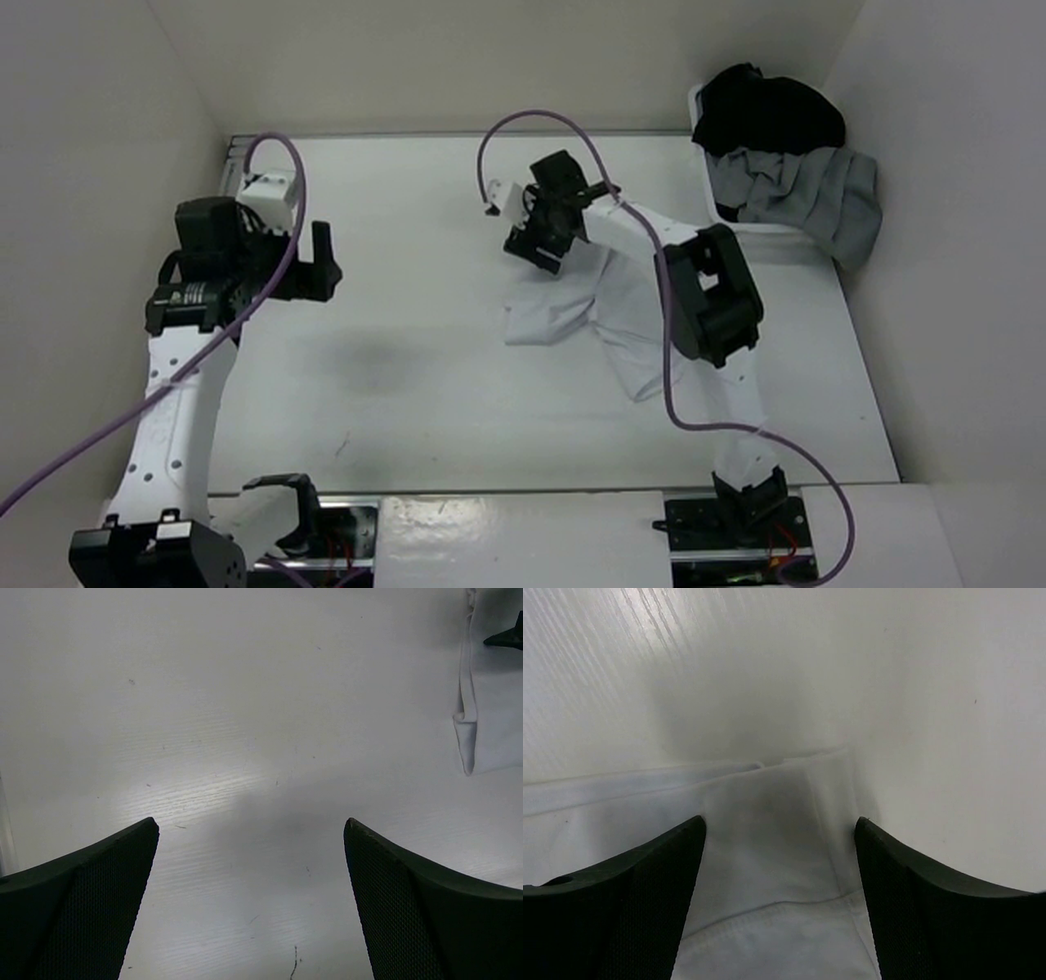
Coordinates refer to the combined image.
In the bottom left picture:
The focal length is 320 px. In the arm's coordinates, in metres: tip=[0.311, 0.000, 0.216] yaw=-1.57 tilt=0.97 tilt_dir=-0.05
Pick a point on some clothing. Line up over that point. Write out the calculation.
Clothing: at (490, 710)
Spot straight below the gripper: (244, 818)
Offset right in the image: about 0.292 m
Offset up in the image: about 0.128 m
Image right, in the arm's axes = (cos(yaw), sin(yaw)) = (cos(-1.57), sin(-1.57)) = (0.001, -1.000)
Image up, in the arm's axes = (-sin(yaw), cos(yaw)) = (1.000, 0.001)
Move = offset right * image right + offset up * image up = 0.292 * (0.001, -1.000) + 0.128 * (1.000, 0.001) = (0.128, -0.292) m
Target = tip + move = (0.311, 0.000) + (0.128, -0.292) = (0.439, -0.292) m
Length of the move = sqrt(0.128^2 + (-0.292)^2) = 0.319 m
Lined up already (within 0.02 m)? 0.319 >= 0.02, so no
